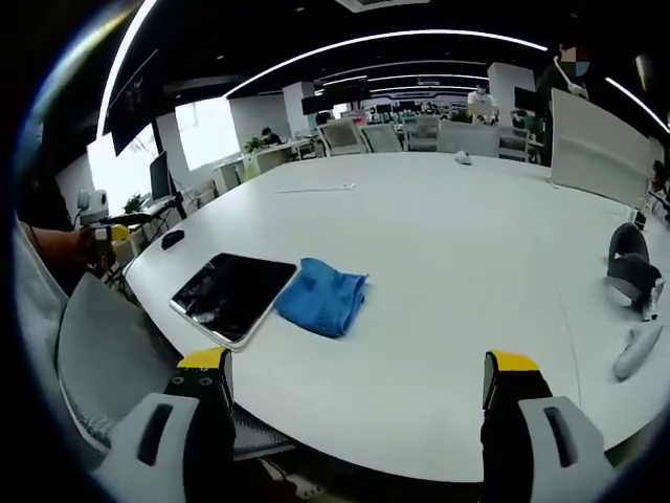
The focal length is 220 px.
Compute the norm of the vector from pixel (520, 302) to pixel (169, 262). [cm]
About 74.3 centimetres.
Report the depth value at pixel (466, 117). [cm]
About 237.5 centimetres.
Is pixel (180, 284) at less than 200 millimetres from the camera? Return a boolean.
False
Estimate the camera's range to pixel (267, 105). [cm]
About 498.1 centimetres.
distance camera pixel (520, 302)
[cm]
About 20.3 centimetres.
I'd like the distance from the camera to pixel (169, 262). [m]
About 0.458 metres.
